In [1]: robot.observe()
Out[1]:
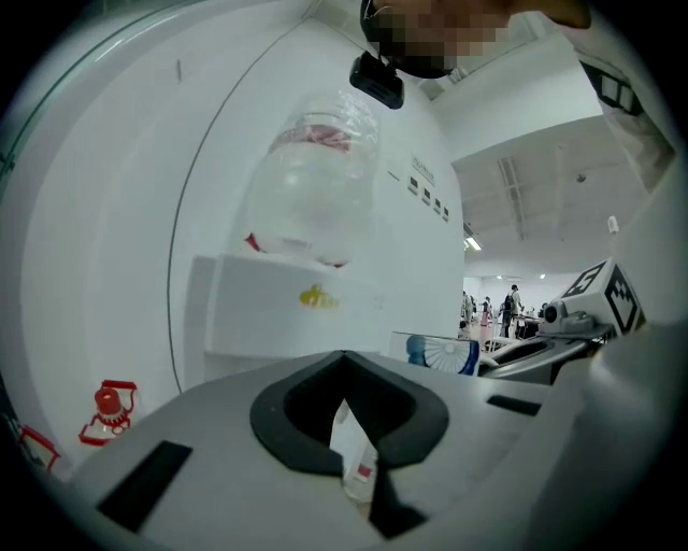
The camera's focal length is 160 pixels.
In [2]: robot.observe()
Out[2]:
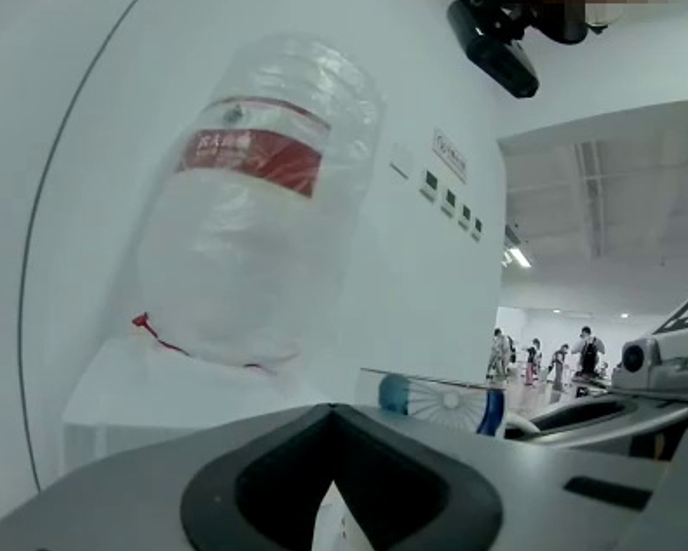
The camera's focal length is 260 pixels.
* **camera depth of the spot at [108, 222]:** 305 mm.
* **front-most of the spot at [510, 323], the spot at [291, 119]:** The spot at [291, 119].
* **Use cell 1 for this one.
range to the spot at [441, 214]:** 965 mm.
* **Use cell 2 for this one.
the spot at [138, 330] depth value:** 254 mm.
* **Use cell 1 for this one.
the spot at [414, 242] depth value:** 765 mm.
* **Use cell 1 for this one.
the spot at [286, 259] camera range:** 266 mm.
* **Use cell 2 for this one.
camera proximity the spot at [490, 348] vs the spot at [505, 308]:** The spot at [490, 348].
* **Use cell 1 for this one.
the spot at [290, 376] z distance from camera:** 77 mm.
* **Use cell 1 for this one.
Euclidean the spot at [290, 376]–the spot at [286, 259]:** 217 mm.
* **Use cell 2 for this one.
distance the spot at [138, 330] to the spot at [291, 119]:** 296 mm.
